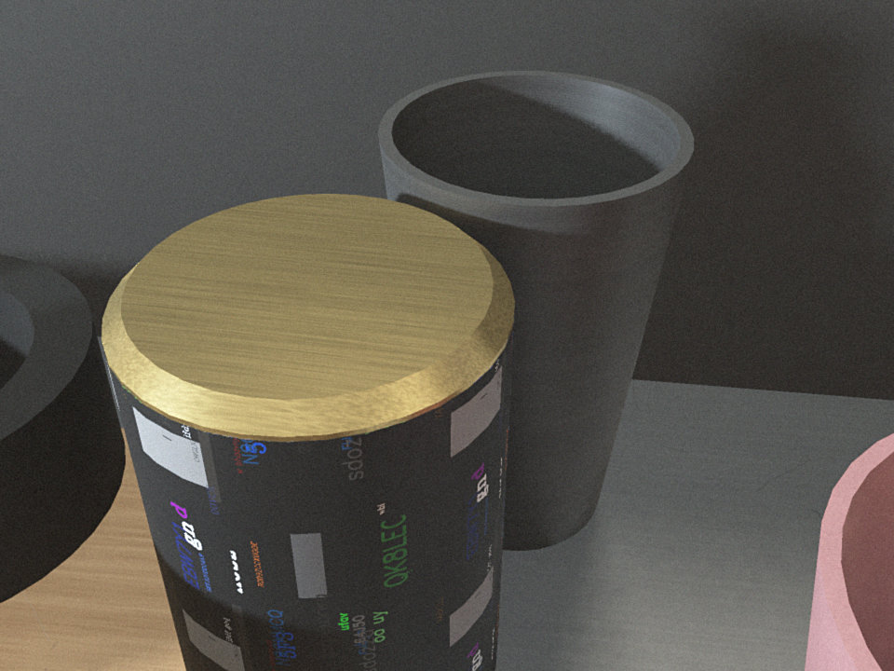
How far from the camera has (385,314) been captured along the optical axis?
0.169 metres

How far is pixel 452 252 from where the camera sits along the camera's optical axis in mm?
186

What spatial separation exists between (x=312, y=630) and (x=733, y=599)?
0.128 m

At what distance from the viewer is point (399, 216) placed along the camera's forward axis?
197mm

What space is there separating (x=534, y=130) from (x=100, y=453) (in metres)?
0.148

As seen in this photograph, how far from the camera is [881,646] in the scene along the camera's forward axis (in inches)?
7.41

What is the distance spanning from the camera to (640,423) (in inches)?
12.32

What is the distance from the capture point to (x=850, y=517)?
156mm

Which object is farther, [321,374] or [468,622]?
[468,622]

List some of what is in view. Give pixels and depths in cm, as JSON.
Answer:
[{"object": "cup", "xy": [552, 254], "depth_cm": 20.3}]

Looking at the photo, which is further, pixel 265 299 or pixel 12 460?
pixel 12 460

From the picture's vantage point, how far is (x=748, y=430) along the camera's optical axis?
31.0 centimetres

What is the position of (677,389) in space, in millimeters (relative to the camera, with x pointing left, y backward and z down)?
(-76, -327, 18)

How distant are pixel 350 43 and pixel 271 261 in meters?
0.379

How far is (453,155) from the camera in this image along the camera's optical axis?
9.99 inches

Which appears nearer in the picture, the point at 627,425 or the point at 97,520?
the point at 97,520

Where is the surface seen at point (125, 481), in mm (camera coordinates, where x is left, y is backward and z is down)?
(95, -291, 43)

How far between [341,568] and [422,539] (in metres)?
0.015
